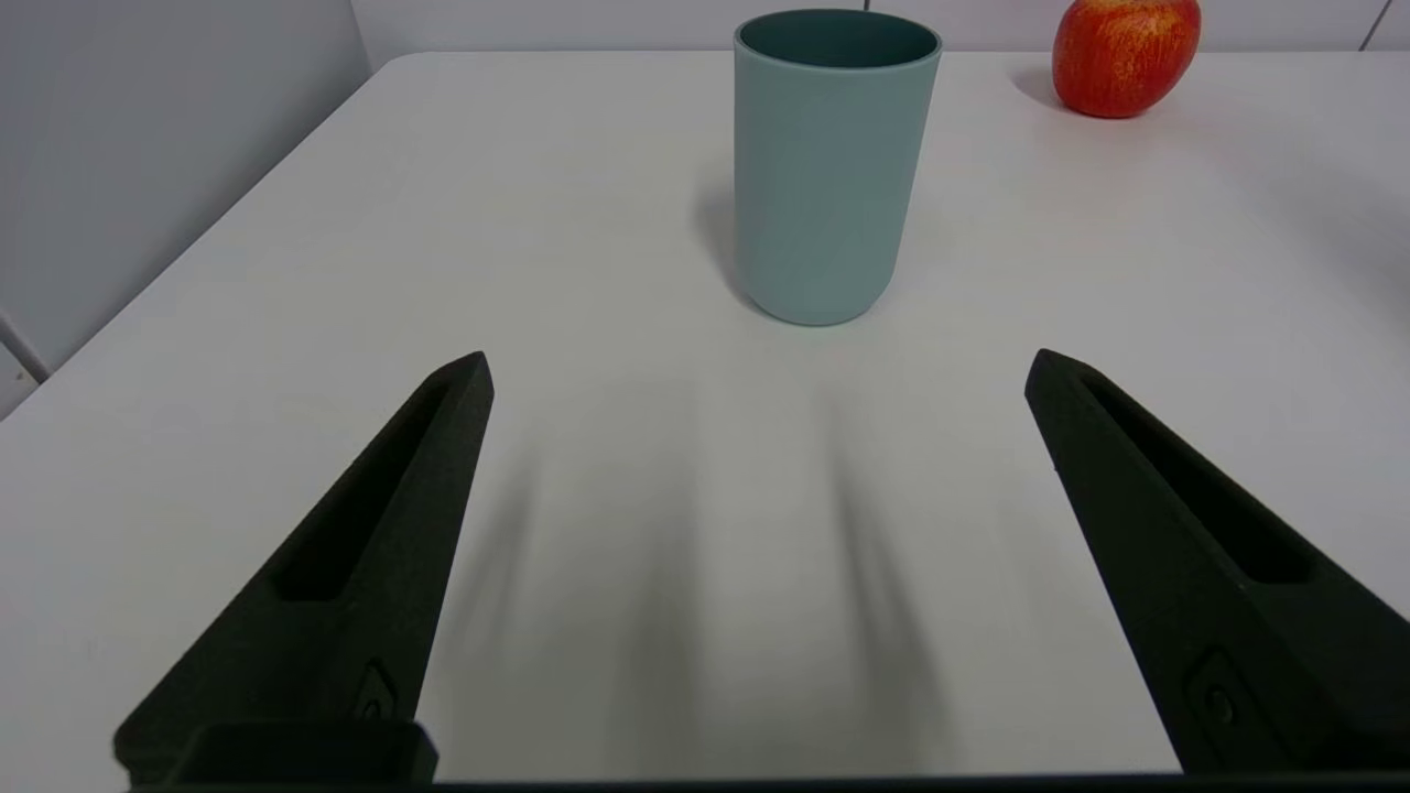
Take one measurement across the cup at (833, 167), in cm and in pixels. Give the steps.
Actual size ~ 6.6 cm
Opposite edges: (734, 167), (917, 167)
Size in pixels = 917 - 734 = 183 px
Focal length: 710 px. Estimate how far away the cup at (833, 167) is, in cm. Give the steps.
Depth = focal length * actual size / size in pixels = 710 * 6.6 / 183 = 25.6 cm
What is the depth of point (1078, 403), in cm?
10.8
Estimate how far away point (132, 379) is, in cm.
27.0
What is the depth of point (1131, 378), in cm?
26.8
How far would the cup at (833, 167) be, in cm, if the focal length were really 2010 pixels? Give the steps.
Depth = focal length * actual size / size in pixels = 2010 * 6.6 / 183 = 72.5 cm
